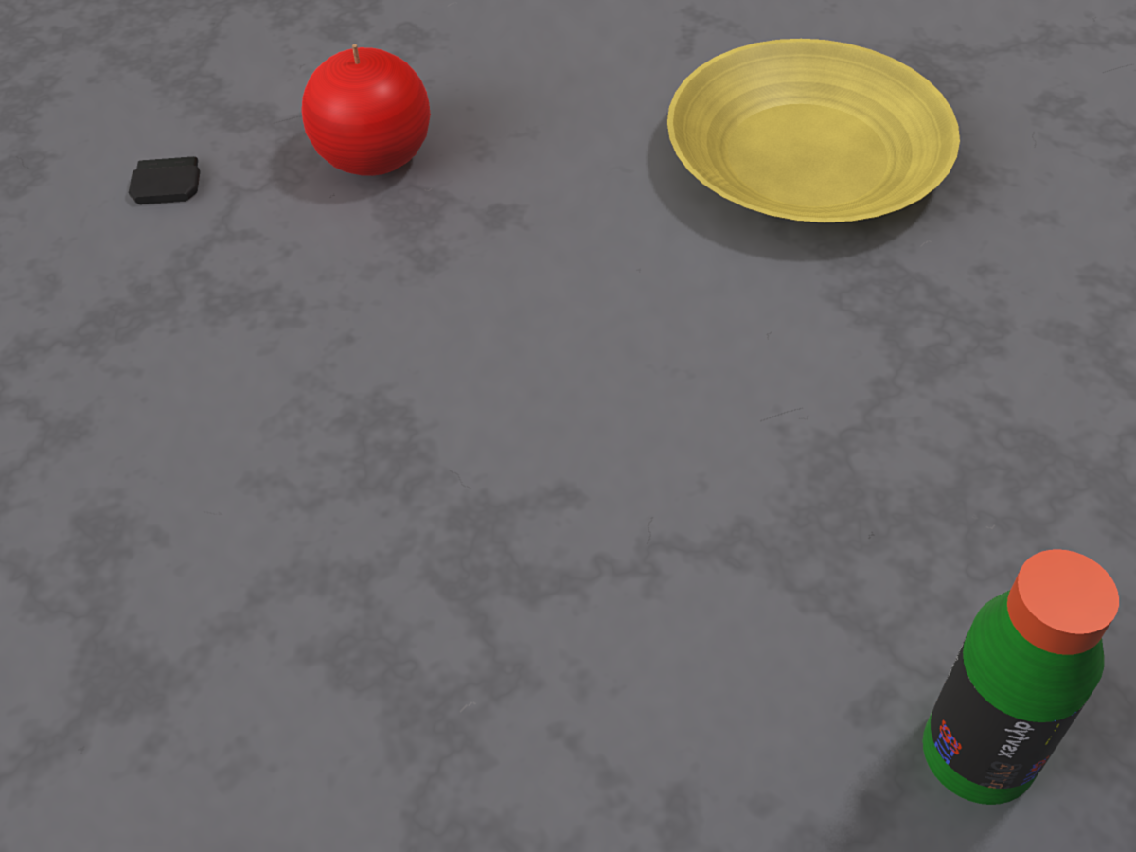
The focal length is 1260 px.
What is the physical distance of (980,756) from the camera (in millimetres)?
440

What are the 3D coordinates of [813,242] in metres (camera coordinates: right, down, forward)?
(0.127, -0.095, 0.652)

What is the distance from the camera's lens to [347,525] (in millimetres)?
548

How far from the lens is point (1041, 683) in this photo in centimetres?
39.8

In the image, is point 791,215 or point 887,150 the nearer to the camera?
point 791,215

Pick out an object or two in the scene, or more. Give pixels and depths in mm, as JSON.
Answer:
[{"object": "plug", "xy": [165, 180], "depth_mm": 683}]

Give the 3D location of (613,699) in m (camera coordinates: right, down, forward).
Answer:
(0.018, 0.107, 0.495)

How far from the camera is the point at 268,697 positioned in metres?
0.498

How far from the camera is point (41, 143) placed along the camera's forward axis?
2.350 feet

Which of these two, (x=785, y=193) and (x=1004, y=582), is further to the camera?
(x=785, y=193)

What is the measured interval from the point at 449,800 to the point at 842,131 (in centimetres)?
42.9

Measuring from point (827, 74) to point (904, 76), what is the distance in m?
0.043

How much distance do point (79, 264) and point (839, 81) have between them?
1.398 ft

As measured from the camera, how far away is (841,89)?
0.716 m

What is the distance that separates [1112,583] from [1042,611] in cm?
2.5

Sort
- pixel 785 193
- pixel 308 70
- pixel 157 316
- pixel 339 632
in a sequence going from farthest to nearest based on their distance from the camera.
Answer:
pixel 308 70, pixel 785 193, pixel 157 316, pixel 339 632

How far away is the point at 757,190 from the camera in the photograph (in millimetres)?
672

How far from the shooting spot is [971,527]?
1.775 ft
